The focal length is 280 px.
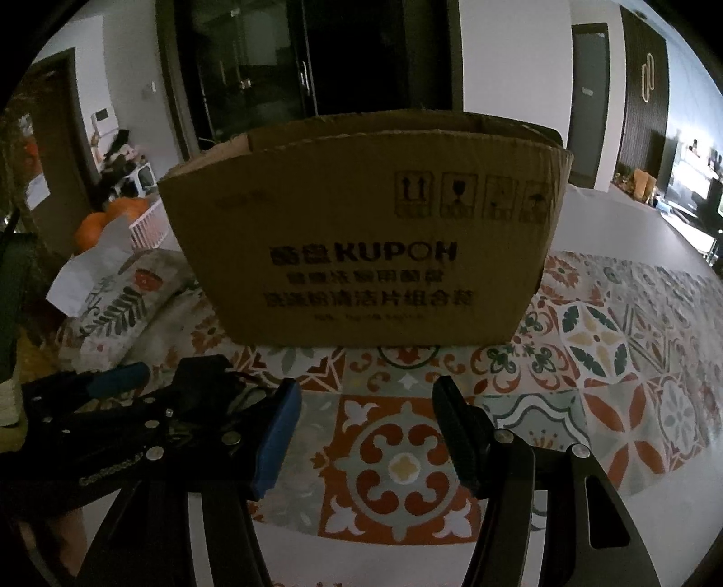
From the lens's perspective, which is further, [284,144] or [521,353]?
[284,144]

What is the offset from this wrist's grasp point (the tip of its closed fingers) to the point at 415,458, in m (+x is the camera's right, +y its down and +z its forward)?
(0.029, 0.053, 0.021)

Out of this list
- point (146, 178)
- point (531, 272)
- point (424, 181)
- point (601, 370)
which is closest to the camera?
point (424, 181)

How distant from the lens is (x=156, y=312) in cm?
25.8

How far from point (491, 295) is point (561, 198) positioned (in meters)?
0.075

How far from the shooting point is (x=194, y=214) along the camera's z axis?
0.431 feet

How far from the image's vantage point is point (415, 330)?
0.191 meters

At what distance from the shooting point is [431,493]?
134 millimetres

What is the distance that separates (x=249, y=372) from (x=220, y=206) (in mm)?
131

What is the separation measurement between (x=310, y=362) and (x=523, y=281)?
160 mm

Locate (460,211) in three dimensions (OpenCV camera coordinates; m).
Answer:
(0.046, -0.048, 0.124)

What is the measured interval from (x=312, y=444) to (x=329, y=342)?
78 millimetres

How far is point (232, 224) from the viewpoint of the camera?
5.37 inches

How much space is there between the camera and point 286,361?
209 mm

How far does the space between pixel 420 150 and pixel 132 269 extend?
316mm

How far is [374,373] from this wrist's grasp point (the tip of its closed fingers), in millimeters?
68

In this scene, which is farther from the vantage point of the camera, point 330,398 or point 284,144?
point 284,144

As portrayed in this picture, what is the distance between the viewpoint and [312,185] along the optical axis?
0.120 meters

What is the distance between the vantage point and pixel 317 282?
165mm

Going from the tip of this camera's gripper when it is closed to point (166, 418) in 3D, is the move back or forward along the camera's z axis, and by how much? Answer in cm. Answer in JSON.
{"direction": "back", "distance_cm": 2.3}

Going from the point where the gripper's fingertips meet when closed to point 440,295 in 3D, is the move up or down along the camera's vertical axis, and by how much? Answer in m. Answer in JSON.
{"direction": "up", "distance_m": 0.046}

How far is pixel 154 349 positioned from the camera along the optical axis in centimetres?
22.8

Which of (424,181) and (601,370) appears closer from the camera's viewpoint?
(424,181)

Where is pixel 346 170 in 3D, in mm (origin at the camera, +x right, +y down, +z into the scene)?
(-8, -63, 114)

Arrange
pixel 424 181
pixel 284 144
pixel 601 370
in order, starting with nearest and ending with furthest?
pixel 424 181 < pixel 601 370 < pixel 284 144

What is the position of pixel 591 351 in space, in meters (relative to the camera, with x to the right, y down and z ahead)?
(0.197, 0.035, 0.183)

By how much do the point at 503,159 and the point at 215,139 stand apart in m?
1.770
